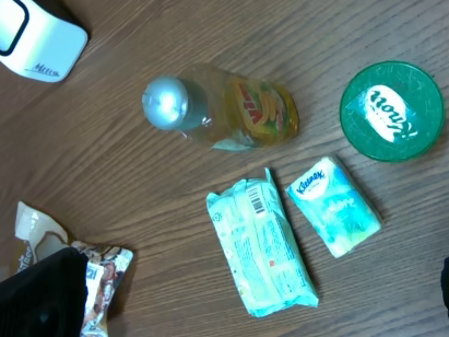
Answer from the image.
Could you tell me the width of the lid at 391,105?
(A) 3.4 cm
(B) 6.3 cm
(B)
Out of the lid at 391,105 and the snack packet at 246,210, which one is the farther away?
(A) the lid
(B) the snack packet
(B)
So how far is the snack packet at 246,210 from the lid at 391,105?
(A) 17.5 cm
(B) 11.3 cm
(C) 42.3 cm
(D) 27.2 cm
(A)
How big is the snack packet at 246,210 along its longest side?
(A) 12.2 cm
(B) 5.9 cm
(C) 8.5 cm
(A)
